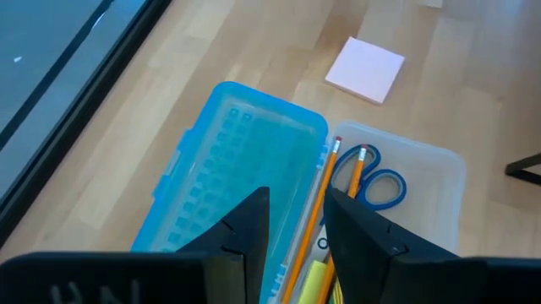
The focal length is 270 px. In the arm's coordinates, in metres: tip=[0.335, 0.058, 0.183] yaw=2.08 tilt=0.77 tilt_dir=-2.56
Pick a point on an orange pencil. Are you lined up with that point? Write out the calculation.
Orange pencil: pixel (303, 248)
Spot straight below the gripper: (296, 247)
Gap right in the image ~ 0.007 m
Gap up in the image ~ -0.002 m
Image right, in the arm's axes = (cos(yaw), sin(yaw)) = (cos(2.08), sin(2.08)) = (-0.487, 0.873)
Image up, in the arm's axes = (-sin(yaw), cos(yaw)) = (-0.873, -0.487)
Move = gap right * image right + gap up * image up = 0.007 * (-0.487, 0.873) + (-0.002) * (-0.873, -0.487) = (-0.002, 0.007) m
Target = tip + move = (0.335, 0.058) + (-0.002, 0.007) = (0.333, 0.065) m
Length of the move = sqrt((-0.002)**2 + 0.007**2) = 0.007 m
Lined up (within 0.02 m)? 0.007 < 0.02, so yes
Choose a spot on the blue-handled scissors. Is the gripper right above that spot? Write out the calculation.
Blue-handled scissors: pixel (370, 176)
Spot straight below the gripper: (296, 247)
Gap right in the image ~ 0.082 m
Gap up in the image ~ 0.070 m
Image right, in the arm's axes = (cos(yaw), sin(yaw)) = (cos(2.08), sin(2.08)) = (-0.487, 0.873)
Image up, in the arm's axes = (-sin(yaw), cos(yaw)) = (-0.873, -0.487)
Move = gap right * image right + gap up * image up = 0.082 * (-0.487, 0.873) + 0.070 * (-0.873, -0.487) = (-0.101, 0.037) m
Target = tip + move = (0.335, 0.058) + (-0.101, 0.037) = (0.234, 0.095) m
Length of the move = sqrt((-0.101)**2 + 0.037**2) = 0.108 m
Lined up (within 0.02 m)? 0.108 >= 0.02, so no
